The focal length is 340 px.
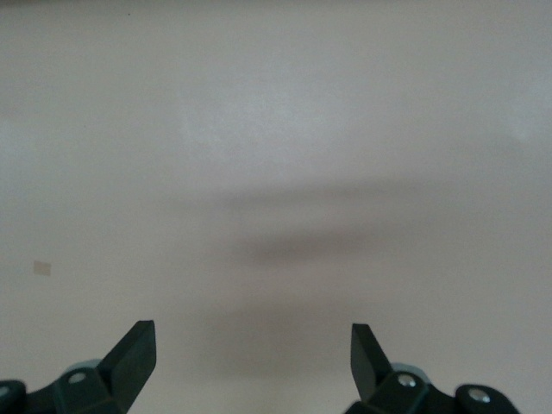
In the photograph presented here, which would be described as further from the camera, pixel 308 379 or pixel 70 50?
pixel 308 379

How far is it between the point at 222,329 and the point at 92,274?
249 millimetres

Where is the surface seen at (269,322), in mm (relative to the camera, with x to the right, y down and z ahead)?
(-15, 203, 595)

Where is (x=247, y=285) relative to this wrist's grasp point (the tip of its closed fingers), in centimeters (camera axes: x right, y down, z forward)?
(-4.2, 7.4, 42.1)

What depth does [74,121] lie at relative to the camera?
1.773 ft

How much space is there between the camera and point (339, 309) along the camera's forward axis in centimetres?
59.2

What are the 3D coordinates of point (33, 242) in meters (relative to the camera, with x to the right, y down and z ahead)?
(-0.424, 0.060, 0.572)

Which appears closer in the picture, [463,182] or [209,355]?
[463,182]

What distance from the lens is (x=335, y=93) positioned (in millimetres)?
534

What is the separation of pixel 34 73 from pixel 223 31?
312 millimetres

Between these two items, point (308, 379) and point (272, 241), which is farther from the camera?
point (308, 379)

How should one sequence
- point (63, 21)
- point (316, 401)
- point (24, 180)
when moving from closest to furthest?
1. point (63, 21)
2. point (24, 180)
3. point (316, 401)

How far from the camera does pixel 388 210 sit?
0.565 metres

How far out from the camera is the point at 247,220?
0.567m

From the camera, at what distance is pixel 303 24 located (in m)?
0.518

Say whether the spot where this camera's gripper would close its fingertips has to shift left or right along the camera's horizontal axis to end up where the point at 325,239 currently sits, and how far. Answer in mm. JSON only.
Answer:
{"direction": "right", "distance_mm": 92}

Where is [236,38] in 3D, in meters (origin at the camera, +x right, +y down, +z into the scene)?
(-0.065, -0.267, 0.521)

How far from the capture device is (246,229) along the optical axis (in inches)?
22.41

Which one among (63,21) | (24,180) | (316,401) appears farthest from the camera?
(316,401)

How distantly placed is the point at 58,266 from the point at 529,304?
2.741ft

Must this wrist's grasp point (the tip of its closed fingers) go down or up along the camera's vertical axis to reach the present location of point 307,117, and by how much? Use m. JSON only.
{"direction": "up", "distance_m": 0.207}

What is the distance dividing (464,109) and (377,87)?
147 millimetres

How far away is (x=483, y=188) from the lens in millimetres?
558

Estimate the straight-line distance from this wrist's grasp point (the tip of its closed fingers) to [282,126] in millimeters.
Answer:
426

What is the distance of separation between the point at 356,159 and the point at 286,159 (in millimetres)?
115

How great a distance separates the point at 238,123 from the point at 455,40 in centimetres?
36.8

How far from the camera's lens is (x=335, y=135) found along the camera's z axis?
0.545m
